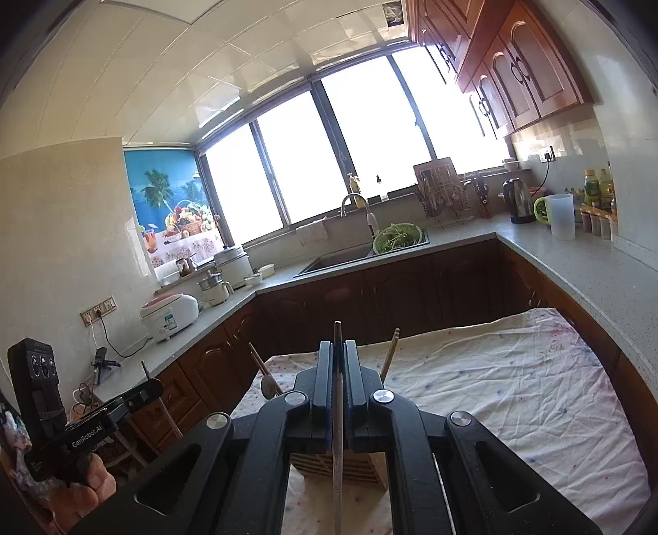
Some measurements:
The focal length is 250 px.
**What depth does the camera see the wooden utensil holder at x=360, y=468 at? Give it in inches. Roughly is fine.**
Approx. 10 in.

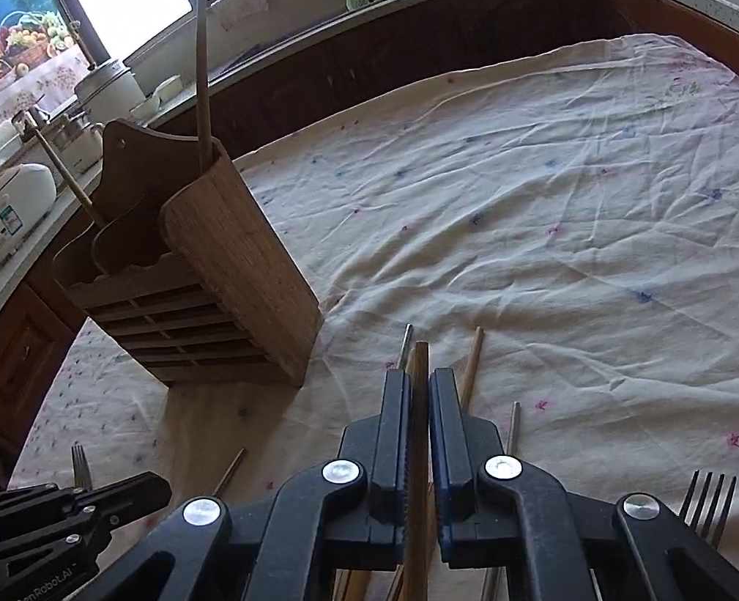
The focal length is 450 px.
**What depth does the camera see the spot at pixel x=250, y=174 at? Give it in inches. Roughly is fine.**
Approx. 22 in.

